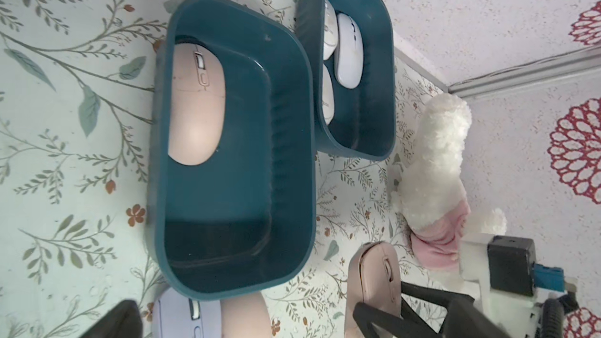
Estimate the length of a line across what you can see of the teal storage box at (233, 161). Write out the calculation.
Actual size ≈ 24.8 cm
Edges: (226, 297), (243, 7)
Size in pixels = √((243 - 226)² + (297 - 7)²) = 290 px
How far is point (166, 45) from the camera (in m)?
0.26
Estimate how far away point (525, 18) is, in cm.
58.6
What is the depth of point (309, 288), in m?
0.40
